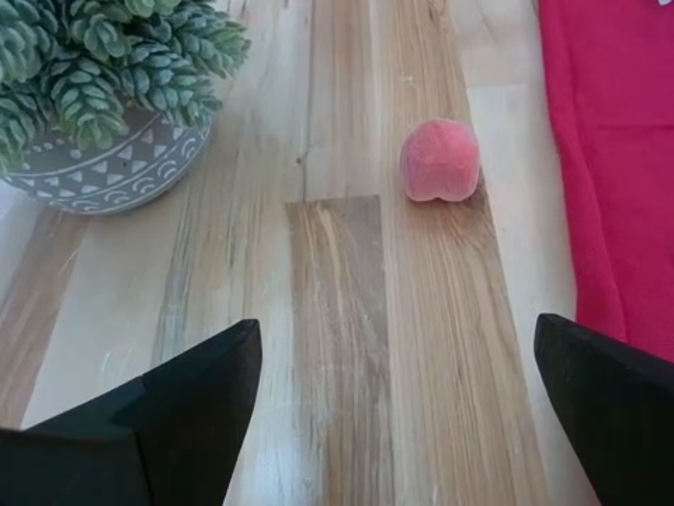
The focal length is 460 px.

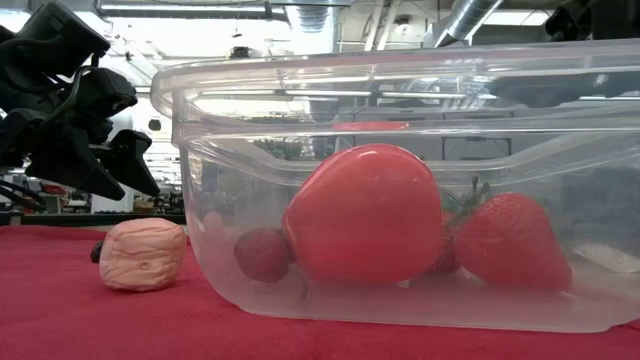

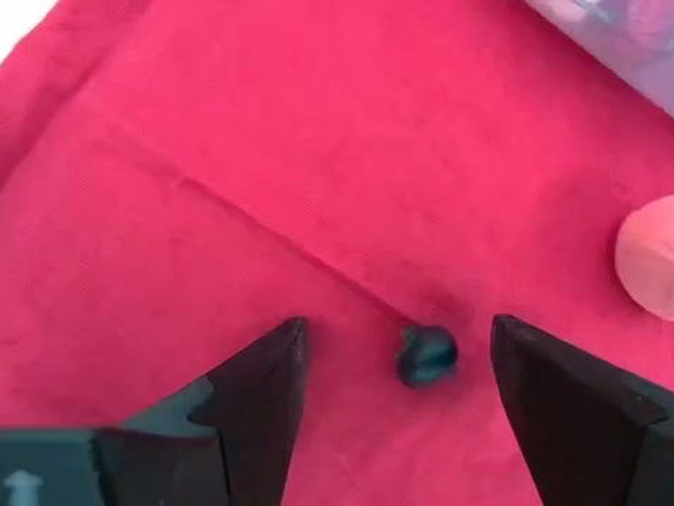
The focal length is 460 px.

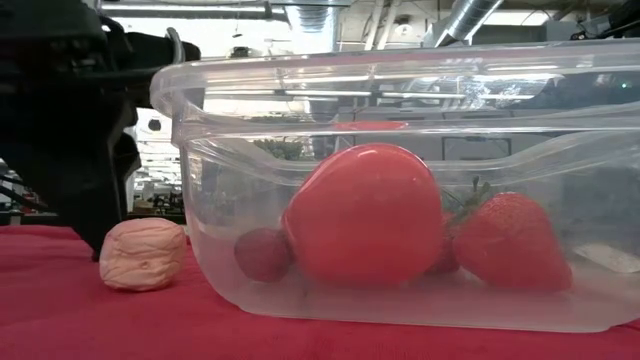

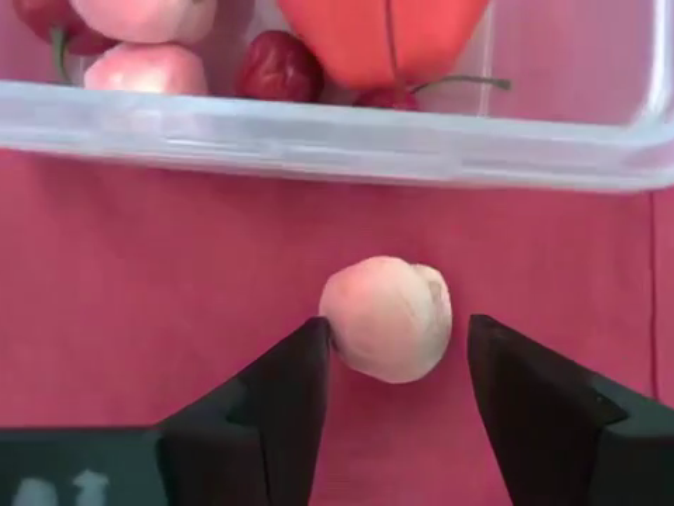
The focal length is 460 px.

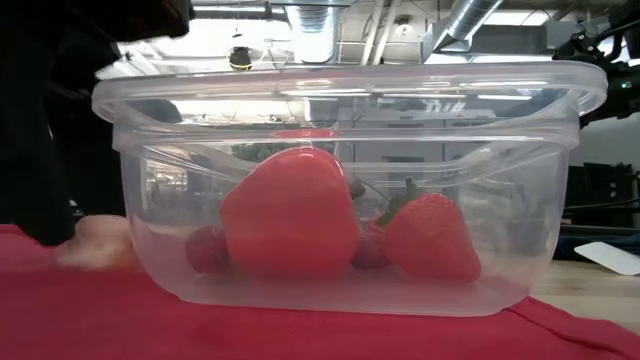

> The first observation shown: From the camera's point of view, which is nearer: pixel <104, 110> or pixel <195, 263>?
pixel <104, 110>
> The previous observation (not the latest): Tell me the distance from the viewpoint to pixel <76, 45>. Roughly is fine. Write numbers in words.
thirteen centimetres
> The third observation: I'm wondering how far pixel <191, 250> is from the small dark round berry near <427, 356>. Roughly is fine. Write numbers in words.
six centimetres
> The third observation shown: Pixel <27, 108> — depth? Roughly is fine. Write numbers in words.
ten centimetres
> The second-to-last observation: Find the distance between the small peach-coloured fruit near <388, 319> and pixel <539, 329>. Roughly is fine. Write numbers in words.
five centimetres
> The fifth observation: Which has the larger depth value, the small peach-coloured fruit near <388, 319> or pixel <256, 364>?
the small peach-coloured fruit near <388, 319>
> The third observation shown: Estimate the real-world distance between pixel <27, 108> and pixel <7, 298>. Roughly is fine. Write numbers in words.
four centimetres
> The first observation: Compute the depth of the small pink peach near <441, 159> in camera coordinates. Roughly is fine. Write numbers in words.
seventeen centimetres
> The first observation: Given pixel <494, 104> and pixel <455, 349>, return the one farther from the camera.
pixel <494, 104>
